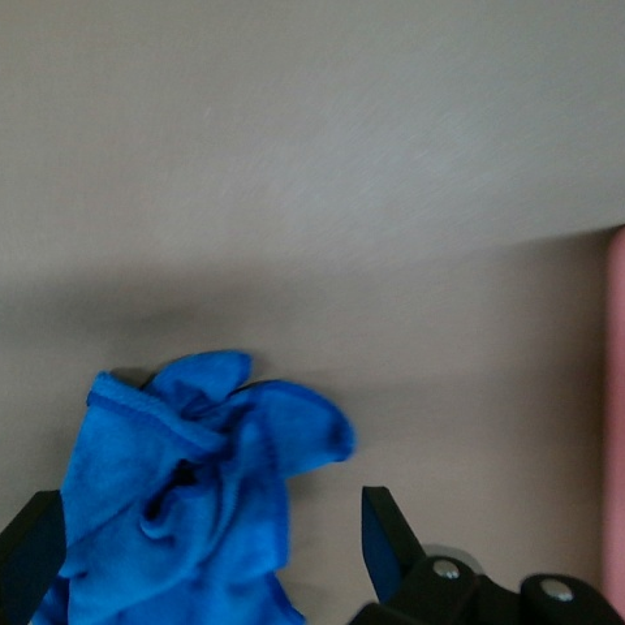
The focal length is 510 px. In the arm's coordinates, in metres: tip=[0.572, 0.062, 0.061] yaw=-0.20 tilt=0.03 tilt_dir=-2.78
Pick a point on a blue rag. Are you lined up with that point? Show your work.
Blue rag: at (184, 458)
Where the gripper would land: (221, 448)
Offset right in the image ≈ -0.015 m
Offset up in the image ≈ -0.004 m
Image right, in the arm's axes = (cos(yaw), sin(yaw)) = (cos(-0.20), sin(-0.20)) = (0.980, -0.199)
Image up, in the arm's axes = (-sin(yaw), cos(yaw)) = (0.199, 0.980)
Move = offset right * image right + offset up * image up = -0.015 * (0.980, -0.199) + (-0.004) * (0.199, 0.980) = (-0.015, -0.001) m
Goal = tip + move = (0.572, 0.062) + (-0.015, -0.001) = (0.557, 0.061) m
Distance to move = sqrt((-0.015)^2 + (-0.001)^2) = 0.015 m
Lined up (within 0.02 m)? 0.015 < 0.02, so yes
